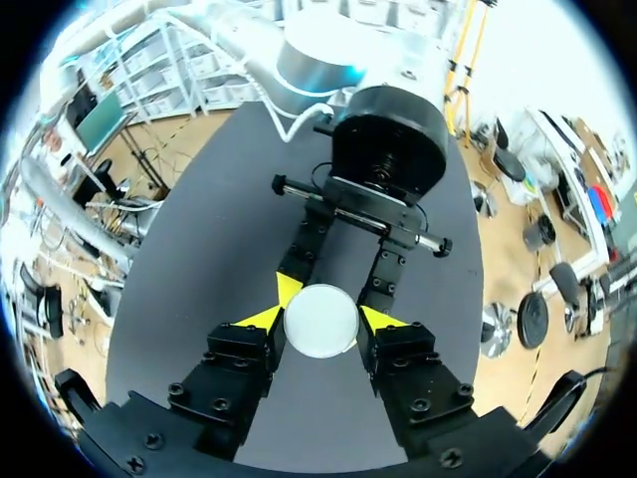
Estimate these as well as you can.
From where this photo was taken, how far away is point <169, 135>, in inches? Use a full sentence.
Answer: The depth of point <169, 135> is 68.2 in.
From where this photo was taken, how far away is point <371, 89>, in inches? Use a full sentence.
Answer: The depth of point <371, 89> is 3.6 in.
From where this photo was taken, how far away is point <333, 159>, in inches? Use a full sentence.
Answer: The depth of point <333, 159> is 5.2 in.
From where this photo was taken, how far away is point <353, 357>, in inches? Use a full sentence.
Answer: The depth of point <353, 357> is 10.0 in.
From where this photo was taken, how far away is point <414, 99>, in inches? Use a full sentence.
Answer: The depth of point <414, 99> is 3.3 in.
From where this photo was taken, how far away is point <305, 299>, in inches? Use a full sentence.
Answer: The depth of point <305, 299> is 3.8 in.
